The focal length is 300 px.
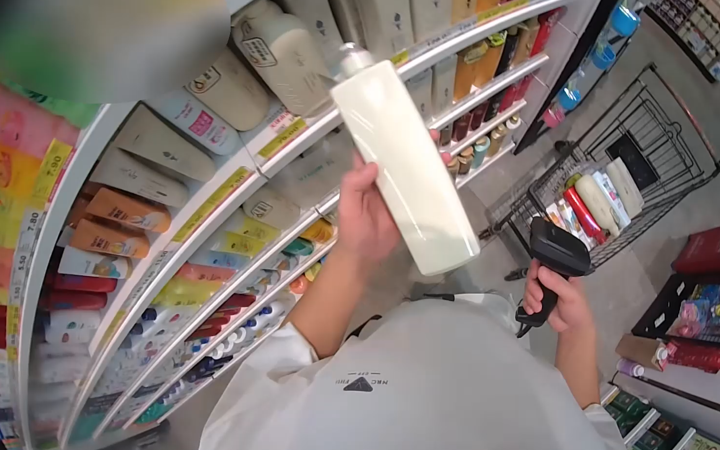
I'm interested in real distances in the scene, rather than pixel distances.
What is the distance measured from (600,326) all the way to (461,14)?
1.790 meters

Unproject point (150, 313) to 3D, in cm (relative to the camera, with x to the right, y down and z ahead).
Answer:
(-56.9, 22.0, 62.8)

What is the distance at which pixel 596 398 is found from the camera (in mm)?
290

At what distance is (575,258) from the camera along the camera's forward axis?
29.3 centimetres

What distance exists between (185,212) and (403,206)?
44.9cm

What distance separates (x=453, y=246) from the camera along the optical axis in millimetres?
286

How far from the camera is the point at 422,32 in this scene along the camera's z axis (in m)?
0.426

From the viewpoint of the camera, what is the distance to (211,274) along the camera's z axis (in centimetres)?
69.4

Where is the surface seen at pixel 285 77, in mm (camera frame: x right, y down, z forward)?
(-110, -207, 377)

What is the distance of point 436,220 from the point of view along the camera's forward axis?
0.926 feet

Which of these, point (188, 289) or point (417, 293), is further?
point (417, 293)

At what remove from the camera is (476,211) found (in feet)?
4.829

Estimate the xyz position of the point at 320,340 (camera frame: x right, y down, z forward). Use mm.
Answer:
(-54, 152, 373)

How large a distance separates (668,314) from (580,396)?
157.2cm

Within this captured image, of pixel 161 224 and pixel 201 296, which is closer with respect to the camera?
pixel 161 224

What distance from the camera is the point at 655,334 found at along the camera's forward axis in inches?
35.88

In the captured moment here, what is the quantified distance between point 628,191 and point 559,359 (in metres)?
0.875

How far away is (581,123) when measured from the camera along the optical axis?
1412 mm

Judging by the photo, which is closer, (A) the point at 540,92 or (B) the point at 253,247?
(B) the point at 253,247

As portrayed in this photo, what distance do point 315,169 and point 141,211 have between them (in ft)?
1.208

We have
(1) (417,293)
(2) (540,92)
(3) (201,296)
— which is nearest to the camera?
(3) (201,296)

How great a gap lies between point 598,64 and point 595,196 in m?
0.484

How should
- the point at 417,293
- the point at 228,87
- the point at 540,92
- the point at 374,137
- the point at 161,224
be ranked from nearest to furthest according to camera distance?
1. the point at 374,137
2. the point at 228,87
3. the point at 161,224
4. the point at 540,92
5. the point at 417,293
